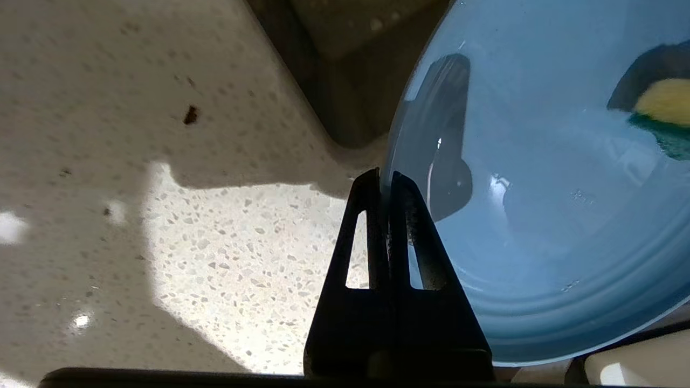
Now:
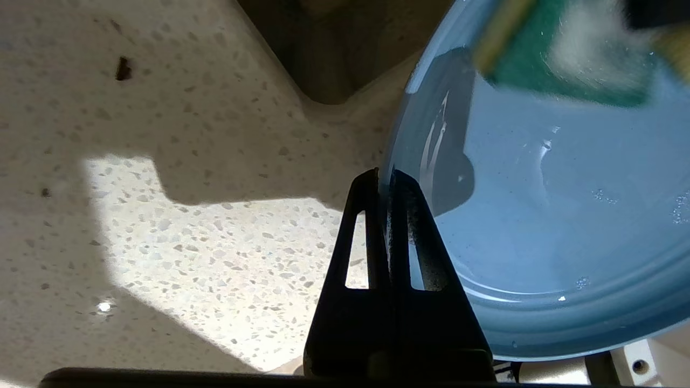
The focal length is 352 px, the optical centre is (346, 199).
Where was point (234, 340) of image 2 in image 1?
[249, 352]
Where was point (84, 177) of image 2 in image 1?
[142, 200]
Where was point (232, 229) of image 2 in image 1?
[261, 251]
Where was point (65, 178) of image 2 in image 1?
[126, 201]
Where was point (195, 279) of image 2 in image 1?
[222, 294]
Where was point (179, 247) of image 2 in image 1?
[213, 264]
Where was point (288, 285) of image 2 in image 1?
[304, 302]
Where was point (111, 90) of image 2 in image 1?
[178, 131]
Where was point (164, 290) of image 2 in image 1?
[193, 302]
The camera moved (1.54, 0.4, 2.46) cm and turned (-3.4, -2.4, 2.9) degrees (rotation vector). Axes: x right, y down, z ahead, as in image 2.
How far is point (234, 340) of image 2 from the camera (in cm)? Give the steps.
Match in image 1: (249, 352)
Lens distortion: small
Without the rotation = (249, 352) rotated by (3.4, 2.4, -2.9) degrees = (274, 331)
Disparity in x = 274 - 234 = 40 px
Pixels from centre = 274 - 346 = -72 px
Depth = (focal length · move right - pixels from centre · move ahead) / disparity = (352 · 1.54 - (-72) · 2.46) / 40 = (542.08 - (-177.12)) / 40 = 719.2 / 40 = 18.0 cm
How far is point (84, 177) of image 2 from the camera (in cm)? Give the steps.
Match in image 1: (142, 200)
Lens distortion: small
Without the rotation = (142, 200) rotated by (3.4, 2.4, -2.9) degrees = (161, 189)
Disparity in x = 161 - 84 = 77 px
Pixels from centre = 161 - 346 = -185 px
Depth = (focal length · move right - pixels from centre · move ahead) / disparity = (352 · 1.54 - (-185) · 2.46) / 77 = (542.08 - (-455.1)) / 77 = 997.18 / 77 = 13.0 cm
